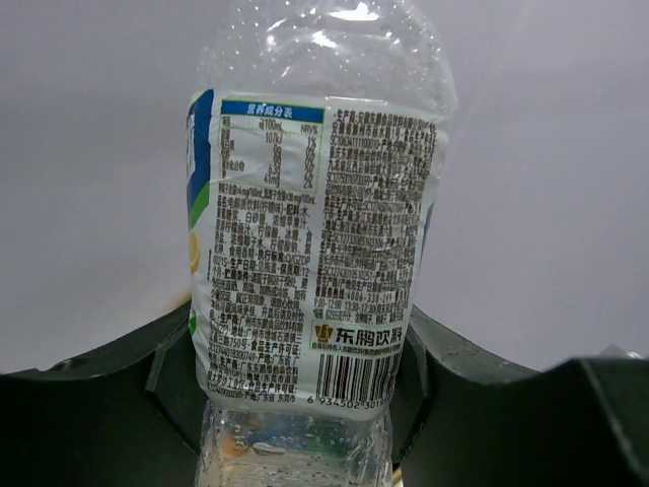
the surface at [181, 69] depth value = 39 centimeters
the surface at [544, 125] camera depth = 50 centimeters
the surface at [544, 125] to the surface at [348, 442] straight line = 52 centimeters
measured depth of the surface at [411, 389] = 9 centimeters
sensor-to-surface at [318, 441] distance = 10 centimeters
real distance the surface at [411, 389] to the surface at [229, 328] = 4 centimeters
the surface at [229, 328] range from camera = 10 centimeters
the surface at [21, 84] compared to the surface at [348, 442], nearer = the surface at [348, 442]
